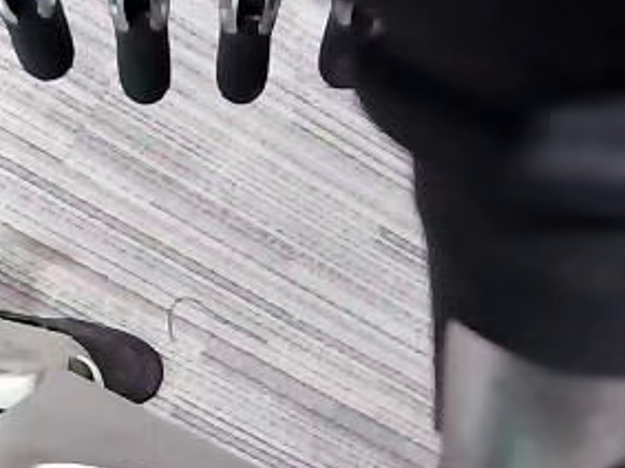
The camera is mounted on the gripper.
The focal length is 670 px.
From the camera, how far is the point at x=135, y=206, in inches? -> About 22.6 in.
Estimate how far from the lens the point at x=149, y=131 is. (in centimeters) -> Roughly 59.2 cm.
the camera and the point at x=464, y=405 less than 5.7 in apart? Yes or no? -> yes
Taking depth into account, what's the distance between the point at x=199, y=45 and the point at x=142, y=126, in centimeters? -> ~10.0 cm
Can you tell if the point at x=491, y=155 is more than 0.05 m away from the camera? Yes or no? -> yes
